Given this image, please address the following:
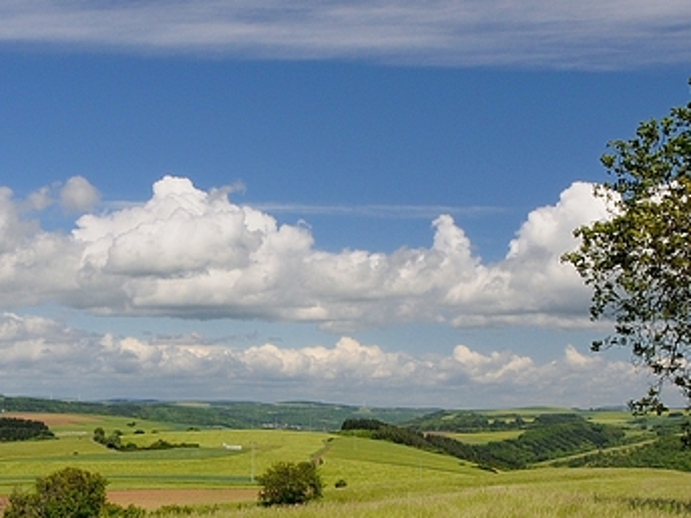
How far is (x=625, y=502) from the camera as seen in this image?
65.6 ft

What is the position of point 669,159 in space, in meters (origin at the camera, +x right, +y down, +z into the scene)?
(6.80, -2.11, 21.43)

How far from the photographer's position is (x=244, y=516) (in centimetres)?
1796

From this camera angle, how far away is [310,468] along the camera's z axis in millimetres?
78694

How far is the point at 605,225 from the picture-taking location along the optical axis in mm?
19791

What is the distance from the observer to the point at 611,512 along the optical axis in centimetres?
1609

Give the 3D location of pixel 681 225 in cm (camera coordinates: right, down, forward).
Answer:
(631, -63, 1921)

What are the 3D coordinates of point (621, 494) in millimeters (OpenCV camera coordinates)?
(7058, 6133, 26151)

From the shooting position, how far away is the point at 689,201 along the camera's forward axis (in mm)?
19321

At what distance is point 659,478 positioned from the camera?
176ft

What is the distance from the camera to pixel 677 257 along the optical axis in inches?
758

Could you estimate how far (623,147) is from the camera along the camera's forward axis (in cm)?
2170
